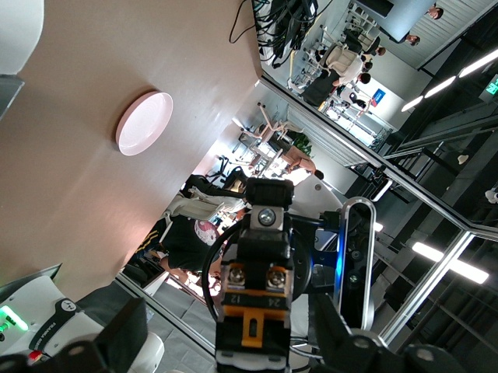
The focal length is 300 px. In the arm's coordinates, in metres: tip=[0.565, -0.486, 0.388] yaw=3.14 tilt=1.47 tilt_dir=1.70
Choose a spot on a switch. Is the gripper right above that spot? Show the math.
Switch: at (257, 311)
Spot straight below the gripper: left of the picture
Gap right in the picture ~ 0.008 m
Gap up in the picture ~ 0.014 m
Picture right, in the arm's axes = (cos(yaw), sin(yaw)) = (cos(3.14), sin(3.14)) = (-1.000, 0.002)
Picture up, in the arm's axes = (-sin(yaw), cos(yaw)) = (-0.002, -1.000)
Move = gap right * picture right + gap up * picture up = 0.008 * (-1.000, 0.002) + 0.014 * (-0.002, -1.000) = (-0.008, -0.014) m
New position = tip + move = (0.565, -0.486) + (-0.008, -0.014) = (0.557, -0.500) m
Distance to move = sqrt((-0.008)**2 + (-0.014)**2) = 0.016 m
Lined up (within 0.02 m)? 0.016 < 0.02, so yes
